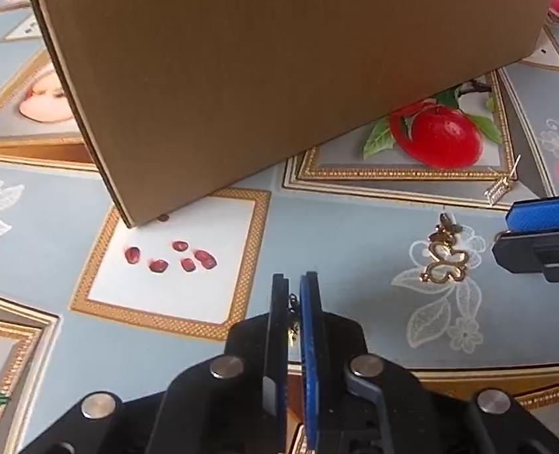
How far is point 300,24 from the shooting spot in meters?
0.124

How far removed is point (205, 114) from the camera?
13.3cm

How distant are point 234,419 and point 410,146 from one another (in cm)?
15.3

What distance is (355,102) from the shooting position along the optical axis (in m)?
0.174

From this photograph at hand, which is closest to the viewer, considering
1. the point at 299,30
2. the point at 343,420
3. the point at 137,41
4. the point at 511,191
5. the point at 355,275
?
the point at 343,420

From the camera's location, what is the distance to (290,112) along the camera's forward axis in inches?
6.11

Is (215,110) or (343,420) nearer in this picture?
(343,420)

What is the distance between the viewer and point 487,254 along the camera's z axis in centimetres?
15.0

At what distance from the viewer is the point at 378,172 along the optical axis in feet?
0.578

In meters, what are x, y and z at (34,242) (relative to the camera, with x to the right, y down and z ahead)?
(-0.108, 0.009, 0.156)

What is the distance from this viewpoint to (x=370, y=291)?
0.143 m

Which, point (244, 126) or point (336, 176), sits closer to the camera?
point (244, 126)

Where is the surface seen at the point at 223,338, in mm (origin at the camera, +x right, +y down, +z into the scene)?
(-19, 38, 135)

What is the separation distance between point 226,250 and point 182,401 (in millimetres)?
87

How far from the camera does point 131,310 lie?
0.140 meters

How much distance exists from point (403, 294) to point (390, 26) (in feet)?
0.349

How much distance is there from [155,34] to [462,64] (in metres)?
0.173

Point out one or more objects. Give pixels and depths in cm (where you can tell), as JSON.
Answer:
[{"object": "cardboard box", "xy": [287, 22], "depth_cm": 12.0}, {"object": "fruit-patterned tablecloth", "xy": [22, 221], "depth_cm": 16.2}, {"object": "small gold trinket", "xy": [293, 328]}]
